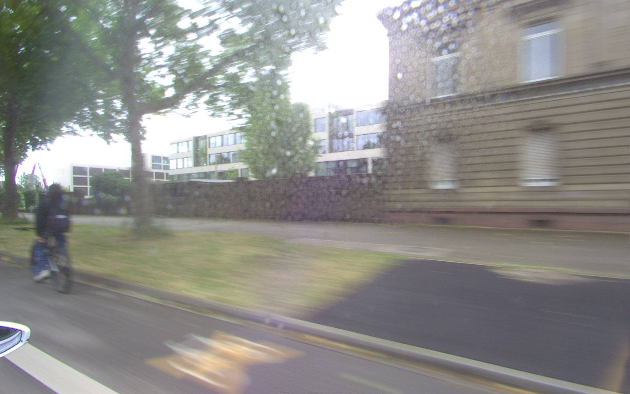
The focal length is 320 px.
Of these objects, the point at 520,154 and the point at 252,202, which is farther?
the point at 252,202

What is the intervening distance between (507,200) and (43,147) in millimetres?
43387

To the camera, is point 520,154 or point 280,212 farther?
point 280,212

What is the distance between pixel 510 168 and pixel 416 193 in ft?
12.2

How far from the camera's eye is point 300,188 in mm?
17950

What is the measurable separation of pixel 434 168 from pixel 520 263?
8050 mm

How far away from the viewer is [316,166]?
124 feet

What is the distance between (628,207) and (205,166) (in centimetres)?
7322

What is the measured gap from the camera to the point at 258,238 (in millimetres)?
10905

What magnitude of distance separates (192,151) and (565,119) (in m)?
76.4

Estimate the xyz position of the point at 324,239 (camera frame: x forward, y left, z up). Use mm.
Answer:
(10833, -296, -1168)

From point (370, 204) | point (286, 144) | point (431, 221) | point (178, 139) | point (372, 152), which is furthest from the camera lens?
point (178, 139)

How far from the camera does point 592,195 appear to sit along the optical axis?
1129cm

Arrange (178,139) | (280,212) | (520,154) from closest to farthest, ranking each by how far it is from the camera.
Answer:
(520,154) → (280,212) → (178,139)

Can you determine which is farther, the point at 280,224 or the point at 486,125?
the point at 280,224

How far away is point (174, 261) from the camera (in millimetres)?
7326

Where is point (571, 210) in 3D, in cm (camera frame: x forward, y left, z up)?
(1152, -917, -26)

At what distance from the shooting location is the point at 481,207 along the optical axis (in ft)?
43.2

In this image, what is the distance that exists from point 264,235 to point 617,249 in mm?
10123

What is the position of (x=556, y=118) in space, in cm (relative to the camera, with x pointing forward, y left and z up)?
(1180, -882, 296)

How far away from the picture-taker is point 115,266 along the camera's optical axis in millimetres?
6959

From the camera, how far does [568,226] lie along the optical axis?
11623 mm

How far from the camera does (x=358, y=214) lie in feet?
53.1
